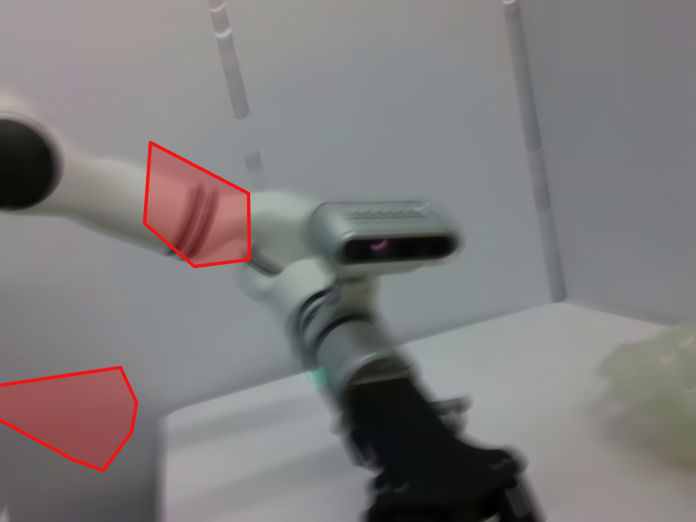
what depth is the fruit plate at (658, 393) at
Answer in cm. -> 56.0 centimetres
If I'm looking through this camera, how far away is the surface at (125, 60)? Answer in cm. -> 83.6 centimetres
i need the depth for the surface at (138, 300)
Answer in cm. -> 86.4 centimetres
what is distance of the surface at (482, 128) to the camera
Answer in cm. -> 96.2 centimetres
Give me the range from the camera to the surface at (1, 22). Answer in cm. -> 79.6 centimetres
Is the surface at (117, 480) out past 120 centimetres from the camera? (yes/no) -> no
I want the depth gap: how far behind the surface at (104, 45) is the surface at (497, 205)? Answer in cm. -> 15.2 centimetres
